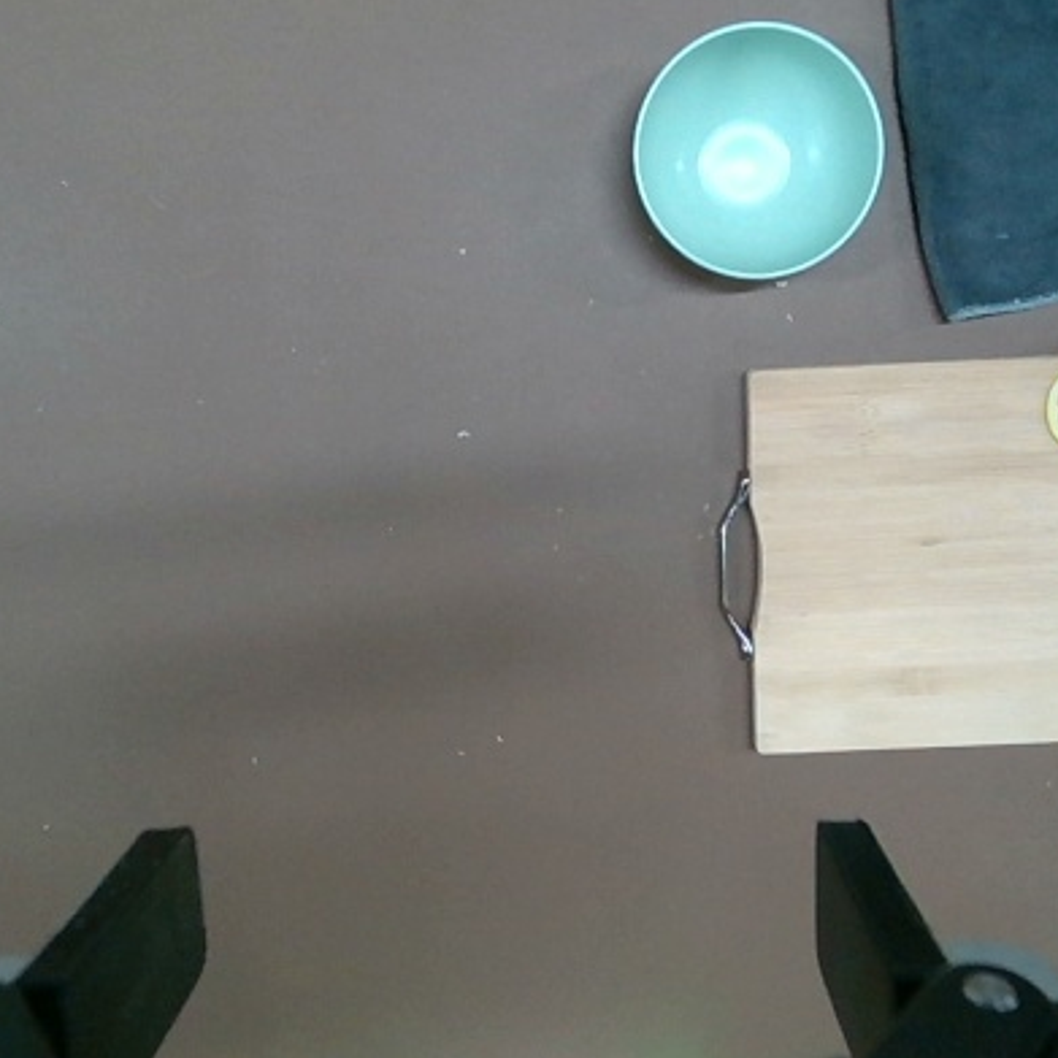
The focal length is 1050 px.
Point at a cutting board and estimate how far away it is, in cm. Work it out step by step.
Position in the image: (956, 564)
Opposite edges: (1020, 361), (1032, 742)
Apparent size = sqrt((1032 - 1020)^2 + (742 - 361)^2) = 381 px
Actual size: about 23.6 cm
Depth = focal length * actual size / apparent size = 1050 * 23.6 / 381 = 65.0 cm
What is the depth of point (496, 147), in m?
0.60
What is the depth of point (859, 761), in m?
0.66
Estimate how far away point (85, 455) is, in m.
0.63
